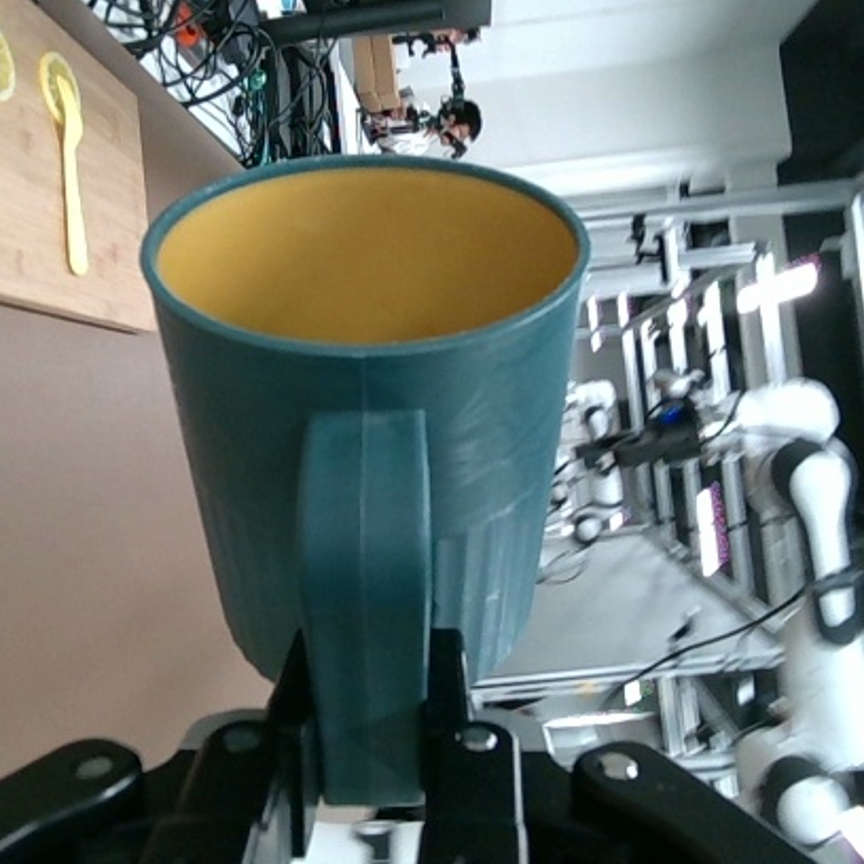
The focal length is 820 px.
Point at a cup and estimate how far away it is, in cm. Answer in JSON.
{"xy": [380, 380], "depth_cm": 11.8}
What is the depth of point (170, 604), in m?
0.820
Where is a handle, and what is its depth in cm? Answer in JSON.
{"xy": [363, 568], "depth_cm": 10.7}
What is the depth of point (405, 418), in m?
0.120
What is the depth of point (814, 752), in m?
1.075
